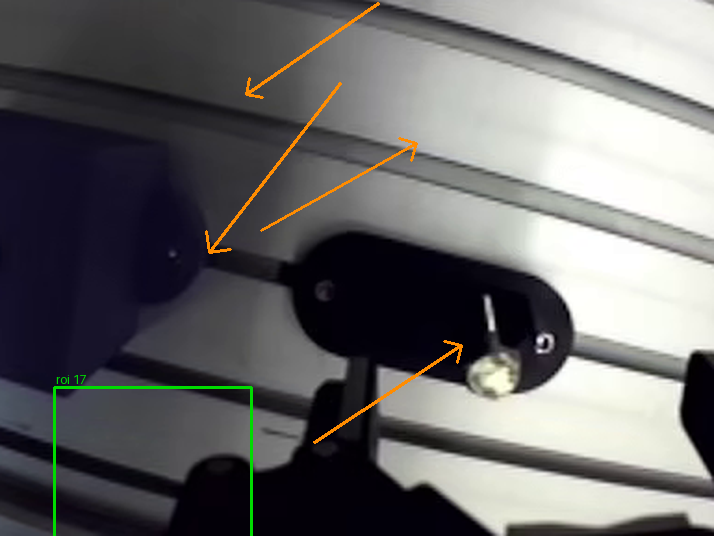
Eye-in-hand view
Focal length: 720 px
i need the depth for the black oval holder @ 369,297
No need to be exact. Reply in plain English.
That's 25 cm.

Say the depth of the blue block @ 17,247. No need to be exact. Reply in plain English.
Estimated at 19 cm.

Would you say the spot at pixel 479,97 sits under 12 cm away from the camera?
no

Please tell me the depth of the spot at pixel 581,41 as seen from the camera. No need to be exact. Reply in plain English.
Around 24 cm.

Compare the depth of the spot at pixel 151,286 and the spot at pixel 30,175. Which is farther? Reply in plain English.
The spot at pixel 151,286 is further.

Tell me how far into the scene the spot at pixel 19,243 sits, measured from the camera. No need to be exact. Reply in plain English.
Approximately 19 cm.

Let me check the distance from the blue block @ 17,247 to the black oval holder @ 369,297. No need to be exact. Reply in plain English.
About 12 cm apart.

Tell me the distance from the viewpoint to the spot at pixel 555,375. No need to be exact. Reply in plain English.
Looks like 25 cm.

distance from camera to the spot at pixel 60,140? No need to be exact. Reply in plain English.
19 cm from the camera.

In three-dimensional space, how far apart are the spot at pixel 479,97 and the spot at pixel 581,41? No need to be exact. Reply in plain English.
That's roughly 4 cm.

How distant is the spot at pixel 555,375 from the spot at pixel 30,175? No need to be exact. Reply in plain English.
Roughly 19 cm.

